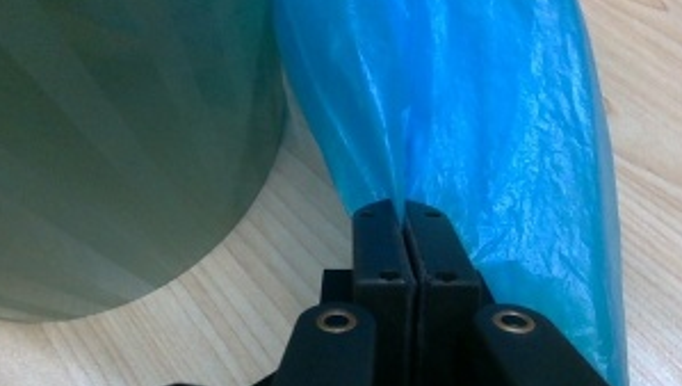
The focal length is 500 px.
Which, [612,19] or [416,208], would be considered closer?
[416,208]

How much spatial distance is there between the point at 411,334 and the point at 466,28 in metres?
0.08

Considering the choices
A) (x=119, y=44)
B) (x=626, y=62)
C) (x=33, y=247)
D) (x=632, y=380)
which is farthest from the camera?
(x=626, y=62)

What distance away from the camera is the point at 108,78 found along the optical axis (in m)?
0.10

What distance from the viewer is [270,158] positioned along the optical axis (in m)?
0.19

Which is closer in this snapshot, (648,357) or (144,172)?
(144,172)

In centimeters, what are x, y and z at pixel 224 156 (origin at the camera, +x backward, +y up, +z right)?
(-15.5, 1.1, -3.6)

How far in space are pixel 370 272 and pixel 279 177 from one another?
115 millimetres

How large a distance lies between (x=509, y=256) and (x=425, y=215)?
24 millimetres

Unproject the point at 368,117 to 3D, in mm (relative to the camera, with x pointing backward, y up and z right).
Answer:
(-117, 17, 6)

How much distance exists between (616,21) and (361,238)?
0.19 metres

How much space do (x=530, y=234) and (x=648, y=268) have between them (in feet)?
0.29

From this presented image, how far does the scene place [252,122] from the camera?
0.16 m

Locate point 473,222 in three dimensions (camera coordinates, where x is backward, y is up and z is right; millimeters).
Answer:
(-113, -7, 30)

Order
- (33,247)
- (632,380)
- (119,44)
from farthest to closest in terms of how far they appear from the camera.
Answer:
(632,380) > (33,247) > (119,44)

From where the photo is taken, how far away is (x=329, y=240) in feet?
0.58

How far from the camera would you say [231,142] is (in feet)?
0.51

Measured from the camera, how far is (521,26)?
0.404 feet

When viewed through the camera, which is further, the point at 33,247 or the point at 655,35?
the point at 655,35

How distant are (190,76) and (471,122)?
2.71 inches

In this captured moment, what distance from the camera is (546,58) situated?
121 mm

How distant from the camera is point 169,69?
116 mm

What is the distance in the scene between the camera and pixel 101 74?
0.335ft
